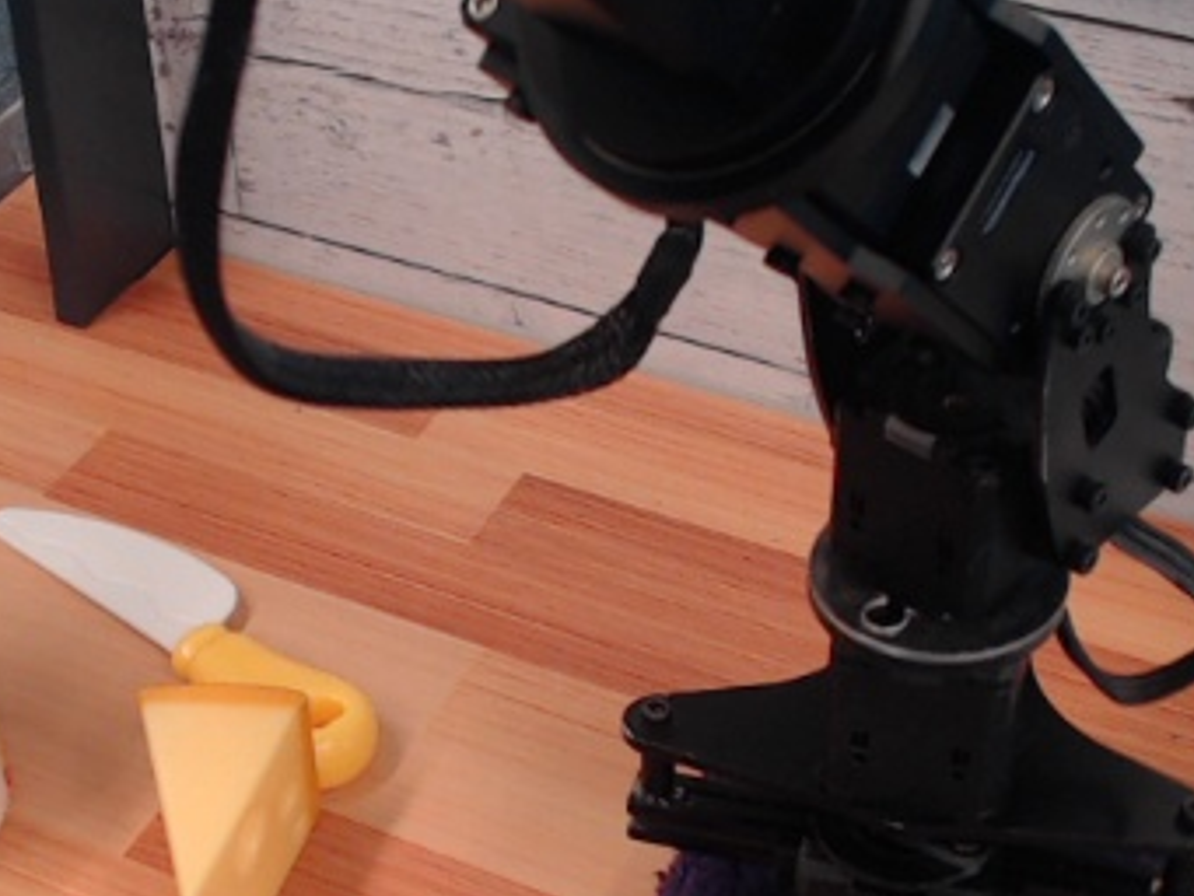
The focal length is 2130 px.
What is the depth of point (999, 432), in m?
0.302
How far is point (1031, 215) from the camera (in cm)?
25.9
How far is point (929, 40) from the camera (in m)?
0.209
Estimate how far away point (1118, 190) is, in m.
0.272
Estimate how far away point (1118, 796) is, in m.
0.356
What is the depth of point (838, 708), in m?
0.345
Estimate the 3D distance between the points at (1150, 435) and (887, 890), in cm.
10.3
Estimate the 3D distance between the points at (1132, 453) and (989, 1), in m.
0.090
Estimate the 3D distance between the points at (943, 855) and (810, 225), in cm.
16.3
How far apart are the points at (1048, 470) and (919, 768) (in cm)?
6.9
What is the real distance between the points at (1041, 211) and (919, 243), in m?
0.019
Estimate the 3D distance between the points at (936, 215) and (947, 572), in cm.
7.6
